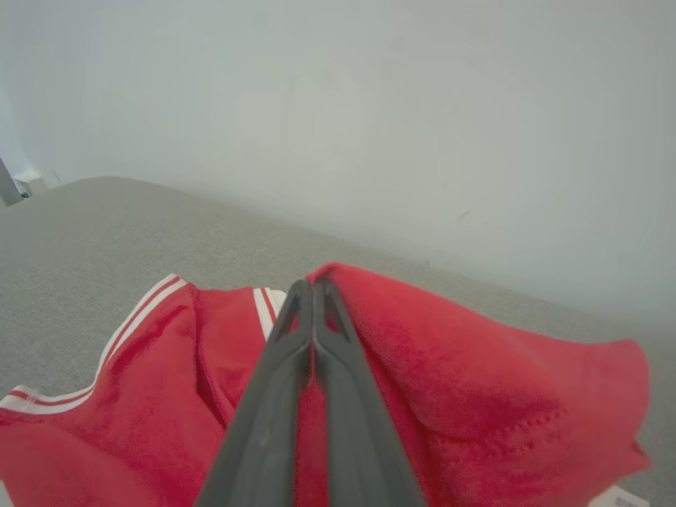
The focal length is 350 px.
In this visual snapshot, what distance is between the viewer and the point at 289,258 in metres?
0.388

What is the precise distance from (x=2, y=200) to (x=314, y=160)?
2.985 feet

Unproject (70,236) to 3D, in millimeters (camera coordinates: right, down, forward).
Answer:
(-332, -22, 413)

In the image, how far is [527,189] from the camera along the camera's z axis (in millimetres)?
434

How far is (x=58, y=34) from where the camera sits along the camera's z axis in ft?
2.088

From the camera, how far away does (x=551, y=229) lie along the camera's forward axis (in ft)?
1.450

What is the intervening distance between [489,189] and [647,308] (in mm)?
252

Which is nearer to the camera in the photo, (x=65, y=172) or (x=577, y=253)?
(x=577, y=253)

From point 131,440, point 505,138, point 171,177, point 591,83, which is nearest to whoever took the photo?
point 131,440

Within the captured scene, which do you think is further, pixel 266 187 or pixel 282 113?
pixel 266 187

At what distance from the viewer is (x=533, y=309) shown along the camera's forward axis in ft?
1.109

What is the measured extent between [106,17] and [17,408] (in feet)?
2.127

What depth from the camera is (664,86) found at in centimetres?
33.8

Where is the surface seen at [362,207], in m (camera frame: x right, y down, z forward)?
(0.038, -0.071, 0.540)

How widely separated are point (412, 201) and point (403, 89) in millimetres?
145

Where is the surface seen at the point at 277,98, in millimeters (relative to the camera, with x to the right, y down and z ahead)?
(-89, -226, 517)

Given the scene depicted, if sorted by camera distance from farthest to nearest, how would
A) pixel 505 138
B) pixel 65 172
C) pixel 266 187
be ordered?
1. pixel 65 172
2. pixel 266 187
3. pixel 505 138

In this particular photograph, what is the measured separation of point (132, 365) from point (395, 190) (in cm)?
39.7

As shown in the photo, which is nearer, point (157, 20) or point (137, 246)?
point (137, 246)

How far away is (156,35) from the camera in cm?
55.3

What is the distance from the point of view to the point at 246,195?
624mm

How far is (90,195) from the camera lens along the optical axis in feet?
1.761

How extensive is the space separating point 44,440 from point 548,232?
529 millimetres
